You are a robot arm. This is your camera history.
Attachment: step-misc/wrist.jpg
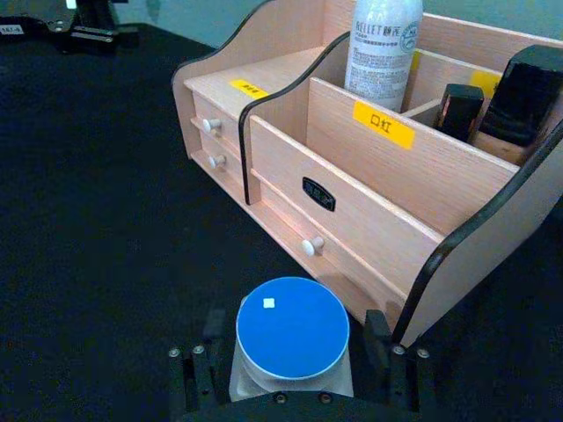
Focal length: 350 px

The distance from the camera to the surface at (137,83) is 537 mm.
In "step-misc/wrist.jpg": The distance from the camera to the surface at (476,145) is 200 mm.
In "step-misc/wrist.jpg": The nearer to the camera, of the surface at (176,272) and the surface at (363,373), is the surface at (363,373).
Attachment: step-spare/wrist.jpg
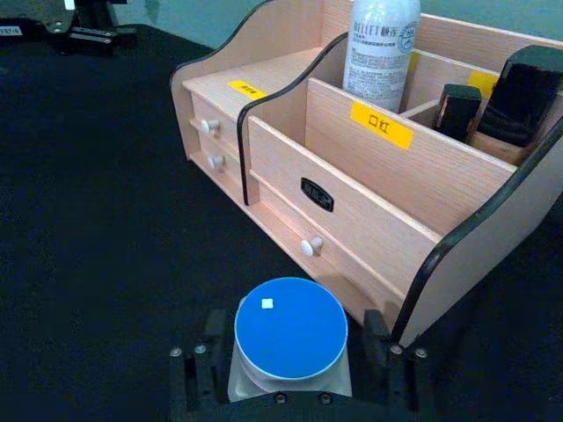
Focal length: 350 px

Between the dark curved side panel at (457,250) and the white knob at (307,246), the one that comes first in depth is the dark curved side panel.
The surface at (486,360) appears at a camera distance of 205 mm.
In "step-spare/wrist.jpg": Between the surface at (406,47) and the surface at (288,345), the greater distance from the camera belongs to the surface at (406,47).
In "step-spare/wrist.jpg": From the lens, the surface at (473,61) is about 268 mm away.
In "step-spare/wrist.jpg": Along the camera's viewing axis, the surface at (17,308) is 240 mm out.
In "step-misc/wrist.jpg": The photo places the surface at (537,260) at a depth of 257 mm.
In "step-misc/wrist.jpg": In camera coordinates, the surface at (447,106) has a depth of 201 mm.
